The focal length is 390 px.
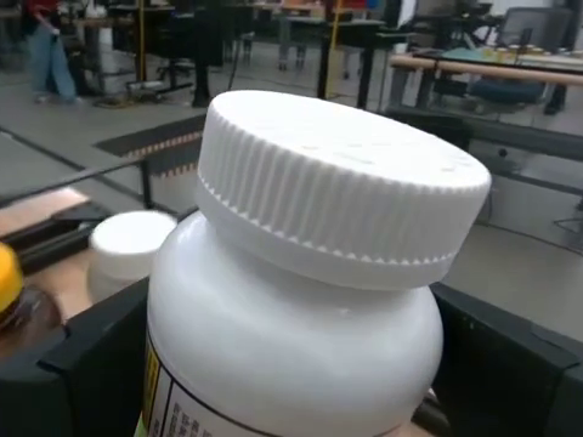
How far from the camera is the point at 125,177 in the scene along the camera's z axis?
2.601 meters

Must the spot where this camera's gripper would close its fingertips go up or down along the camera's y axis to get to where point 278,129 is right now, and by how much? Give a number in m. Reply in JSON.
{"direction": "up", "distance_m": 0.034}

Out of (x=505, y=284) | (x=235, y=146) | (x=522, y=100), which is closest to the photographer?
(x=235, y=146)

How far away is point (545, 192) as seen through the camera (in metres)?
2.875

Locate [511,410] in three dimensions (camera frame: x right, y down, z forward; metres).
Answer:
(0.039, 0.034, 0.073)

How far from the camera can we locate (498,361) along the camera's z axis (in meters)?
0.076

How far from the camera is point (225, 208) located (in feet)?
0.217

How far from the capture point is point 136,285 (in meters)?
0.093

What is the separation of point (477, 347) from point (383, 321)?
0.87 inches

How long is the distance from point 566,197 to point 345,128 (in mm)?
3315

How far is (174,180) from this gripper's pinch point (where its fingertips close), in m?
2.615

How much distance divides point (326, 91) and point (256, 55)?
279.6cm

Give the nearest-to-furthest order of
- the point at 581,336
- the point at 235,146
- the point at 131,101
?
the point at 235,146, the point at 581,336, the point at 131,101

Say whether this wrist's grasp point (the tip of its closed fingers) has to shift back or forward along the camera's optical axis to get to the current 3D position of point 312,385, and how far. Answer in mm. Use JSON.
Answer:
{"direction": "back", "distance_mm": 43}

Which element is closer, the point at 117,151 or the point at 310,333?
the point at 310,333

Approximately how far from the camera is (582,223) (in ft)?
7.772

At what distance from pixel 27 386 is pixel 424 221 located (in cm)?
6.0

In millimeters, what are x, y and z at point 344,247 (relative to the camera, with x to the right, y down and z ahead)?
(8, 4, 61)

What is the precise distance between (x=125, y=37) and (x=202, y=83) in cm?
103.3

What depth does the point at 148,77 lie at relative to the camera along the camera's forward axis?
4.220m

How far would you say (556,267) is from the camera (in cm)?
208.5

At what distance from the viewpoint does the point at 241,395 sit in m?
0.067

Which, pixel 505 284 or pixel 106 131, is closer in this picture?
pixel 505 284

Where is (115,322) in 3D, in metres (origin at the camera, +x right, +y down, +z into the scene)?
(-0.034, 0.020, 0.072)

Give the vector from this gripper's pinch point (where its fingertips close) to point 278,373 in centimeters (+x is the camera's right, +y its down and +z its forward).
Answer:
(-0.2, 0.7, -4.3)

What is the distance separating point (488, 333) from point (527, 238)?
2.581m
